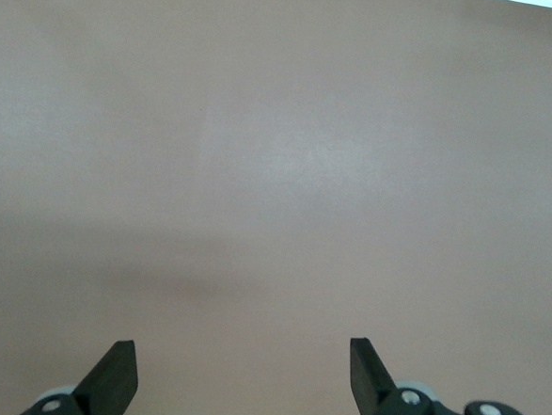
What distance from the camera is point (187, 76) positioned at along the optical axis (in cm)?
64.0

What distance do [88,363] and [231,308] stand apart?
284 mm

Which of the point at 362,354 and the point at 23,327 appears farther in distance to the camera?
the point at 23,327

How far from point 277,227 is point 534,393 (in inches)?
23.64

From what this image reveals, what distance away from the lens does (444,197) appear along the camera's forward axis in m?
0.68

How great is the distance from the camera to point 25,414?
0.333 ft

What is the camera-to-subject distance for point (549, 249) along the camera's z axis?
2.281 feet

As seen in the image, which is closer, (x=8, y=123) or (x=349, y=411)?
(x=8, y=123)

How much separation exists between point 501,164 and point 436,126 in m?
0.14

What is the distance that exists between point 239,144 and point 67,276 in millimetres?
393

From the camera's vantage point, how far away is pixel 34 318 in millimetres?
646

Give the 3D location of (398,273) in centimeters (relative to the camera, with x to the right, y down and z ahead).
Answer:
(22.8, 12.3, 68.2)

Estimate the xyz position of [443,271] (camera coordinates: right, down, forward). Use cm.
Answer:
(31.4, 12.0, 68.6)

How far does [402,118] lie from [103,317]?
655 millimetres

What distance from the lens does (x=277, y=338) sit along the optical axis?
67.5cm

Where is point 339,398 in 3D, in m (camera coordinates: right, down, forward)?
(0.120, 0.364, 0.688)

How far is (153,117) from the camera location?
64.1cm

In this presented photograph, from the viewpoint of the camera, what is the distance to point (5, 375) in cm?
64.7

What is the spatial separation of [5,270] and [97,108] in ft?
1.10

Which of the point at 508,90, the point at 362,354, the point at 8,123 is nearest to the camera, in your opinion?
the point at 362,354

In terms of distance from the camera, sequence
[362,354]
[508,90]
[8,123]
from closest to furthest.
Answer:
[362,354] < [8,123] < [508,90]

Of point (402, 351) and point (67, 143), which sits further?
point (402, 351)

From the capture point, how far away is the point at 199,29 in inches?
25.10
